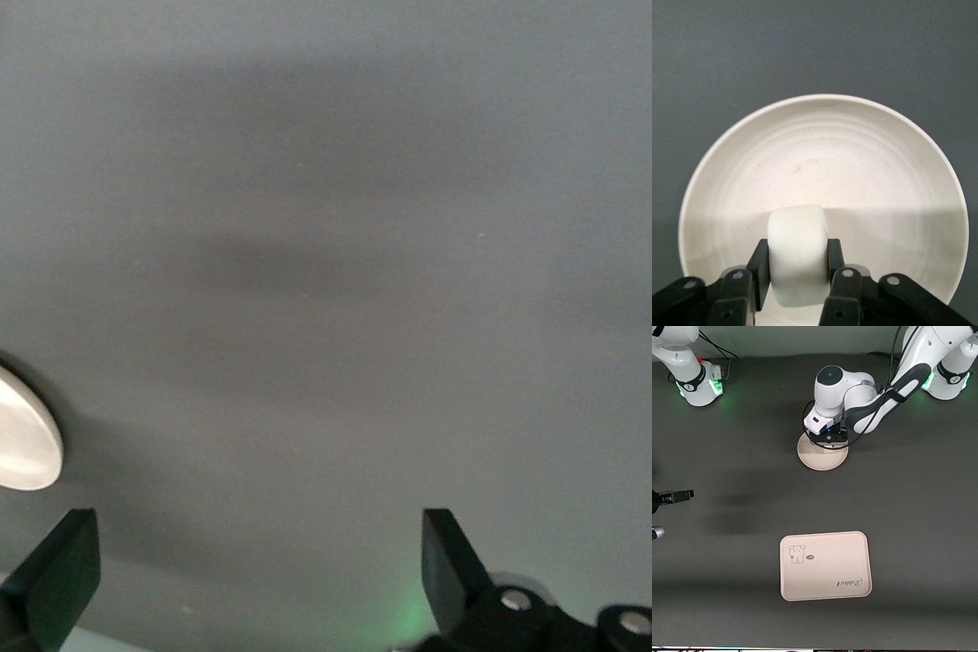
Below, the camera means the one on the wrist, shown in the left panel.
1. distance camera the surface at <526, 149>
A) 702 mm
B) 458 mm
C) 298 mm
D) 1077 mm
C) 298 mm
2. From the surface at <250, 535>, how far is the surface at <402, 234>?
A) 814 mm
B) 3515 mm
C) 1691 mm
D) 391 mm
D) 391 mm
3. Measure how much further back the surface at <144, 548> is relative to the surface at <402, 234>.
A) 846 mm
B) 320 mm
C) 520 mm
B) 320 mm
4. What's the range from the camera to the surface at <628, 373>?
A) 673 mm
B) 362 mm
B) 362 mm
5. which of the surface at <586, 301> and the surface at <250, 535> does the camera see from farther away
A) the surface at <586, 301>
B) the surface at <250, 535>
B) the surface at <250, 535>
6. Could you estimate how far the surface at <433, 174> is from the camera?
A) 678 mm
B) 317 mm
B) 317 mm
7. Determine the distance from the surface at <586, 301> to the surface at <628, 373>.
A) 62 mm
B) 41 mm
A) 62 mm
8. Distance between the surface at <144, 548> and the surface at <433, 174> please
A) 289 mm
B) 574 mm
B) 574 mm
